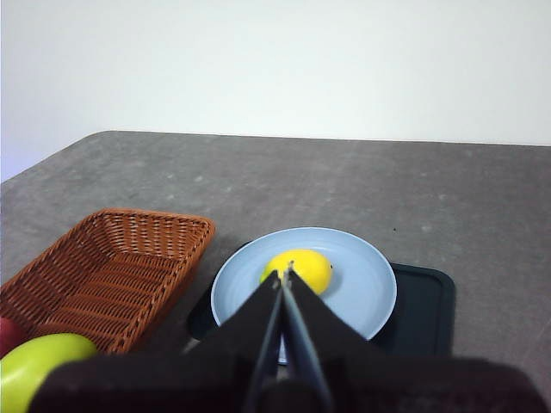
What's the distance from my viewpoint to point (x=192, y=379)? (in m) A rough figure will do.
about 0.05 m
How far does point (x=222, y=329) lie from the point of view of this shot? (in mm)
about 89 mm
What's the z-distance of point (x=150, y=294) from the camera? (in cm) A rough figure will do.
about 46 cm
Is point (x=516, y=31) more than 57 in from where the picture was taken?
no
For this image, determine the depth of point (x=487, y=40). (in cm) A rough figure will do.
about 61 cm
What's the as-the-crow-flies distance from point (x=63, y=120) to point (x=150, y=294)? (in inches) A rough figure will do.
about 31 in
